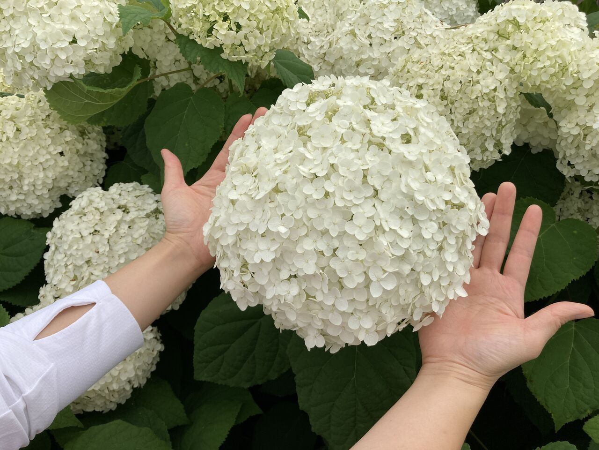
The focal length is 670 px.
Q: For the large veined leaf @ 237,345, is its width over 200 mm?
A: No.
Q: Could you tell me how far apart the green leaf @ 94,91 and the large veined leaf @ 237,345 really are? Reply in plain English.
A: The 3D distance between the green leaf @ 94,91 and the large veined leaf @ 237,345 comes to 295 mm.
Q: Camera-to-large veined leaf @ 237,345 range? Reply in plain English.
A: The estimated depth of the large veined leaf @ 237,345 from the camera is 697 mm.
